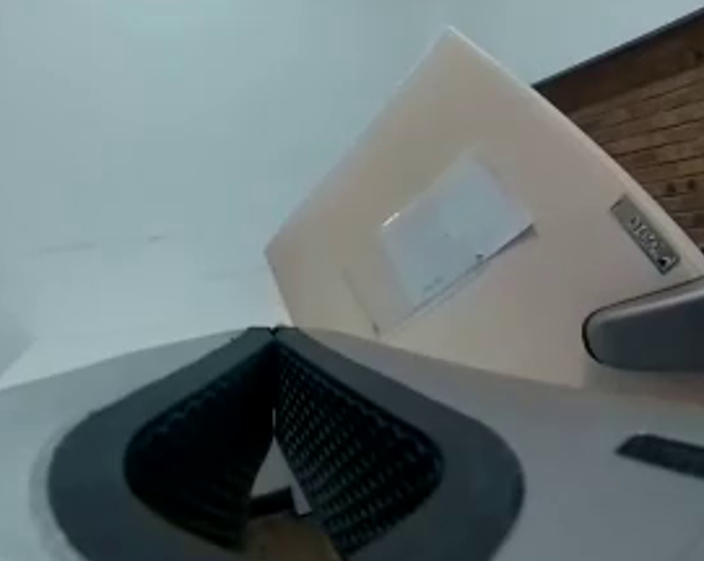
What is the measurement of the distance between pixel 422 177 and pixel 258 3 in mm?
1353

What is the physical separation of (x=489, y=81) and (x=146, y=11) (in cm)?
132.7

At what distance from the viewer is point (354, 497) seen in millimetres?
95

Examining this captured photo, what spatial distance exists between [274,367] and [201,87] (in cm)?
126.6

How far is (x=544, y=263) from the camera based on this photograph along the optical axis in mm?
199

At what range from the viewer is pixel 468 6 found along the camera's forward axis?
1474mm

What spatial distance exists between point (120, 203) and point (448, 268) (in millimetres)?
1120

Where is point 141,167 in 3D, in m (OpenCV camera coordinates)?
(-0.643, -0.318, 1.055)

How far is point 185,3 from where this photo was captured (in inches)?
40.41

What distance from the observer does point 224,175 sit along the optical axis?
1179 millimetres

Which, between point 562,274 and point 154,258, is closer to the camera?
point 562,274

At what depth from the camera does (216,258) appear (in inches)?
47.36

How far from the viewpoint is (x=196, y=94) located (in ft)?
3.604

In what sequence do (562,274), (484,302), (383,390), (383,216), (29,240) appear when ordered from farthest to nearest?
(29,240) > (383,216) > (484,302) > (562,274) > (383,390)

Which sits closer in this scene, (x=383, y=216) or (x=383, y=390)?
(x=383, y=390)

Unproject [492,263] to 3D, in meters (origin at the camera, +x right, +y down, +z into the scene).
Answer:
(0.075, -0.007, 0.216)

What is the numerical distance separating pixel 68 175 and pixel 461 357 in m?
1.199

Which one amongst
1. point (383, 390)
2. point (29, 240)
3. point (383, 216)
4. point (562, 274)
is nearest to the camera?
point (383, 390)

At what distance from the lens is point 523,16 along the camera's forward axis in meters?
1.318

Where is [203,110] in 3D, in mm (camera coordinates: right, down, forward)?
(-475, -535, 1118)

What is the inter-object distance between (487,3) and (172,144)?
4.748 ft

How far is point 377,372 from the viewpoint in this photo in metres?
0.100

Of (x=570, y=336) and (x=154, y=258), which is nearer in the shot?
(x=570, y=336)
